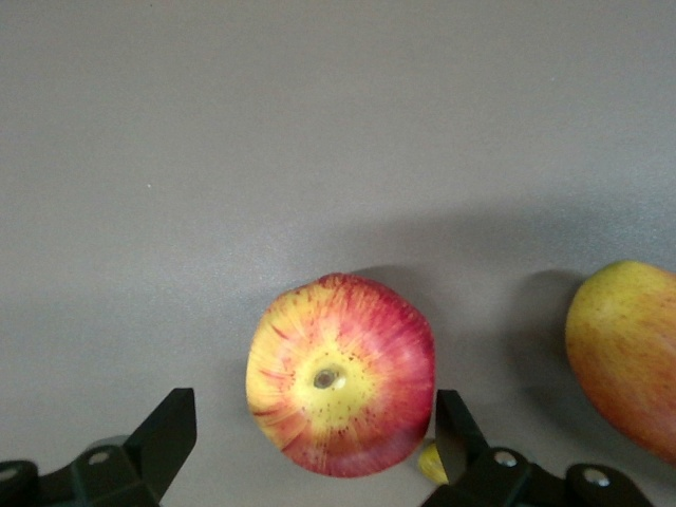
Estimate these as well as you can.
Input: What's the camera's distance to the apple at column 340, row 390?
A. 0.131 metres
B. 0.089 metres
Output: A
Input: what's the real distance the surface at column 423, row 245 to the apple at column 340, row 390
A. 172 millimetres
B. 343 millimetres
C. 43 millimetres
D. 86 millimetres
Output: D
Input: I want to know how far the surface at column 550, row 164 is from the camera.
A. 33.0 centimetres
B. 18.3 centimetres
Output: B
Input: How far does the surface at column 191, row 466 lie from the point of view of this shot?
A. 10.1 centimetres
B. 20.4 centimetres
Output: B
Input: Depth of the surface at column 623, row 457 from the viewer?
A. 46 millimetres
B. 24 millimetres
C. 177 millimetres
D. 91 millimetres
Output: C
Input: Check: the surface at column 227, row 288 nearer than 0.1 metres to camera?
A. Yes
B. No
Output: B
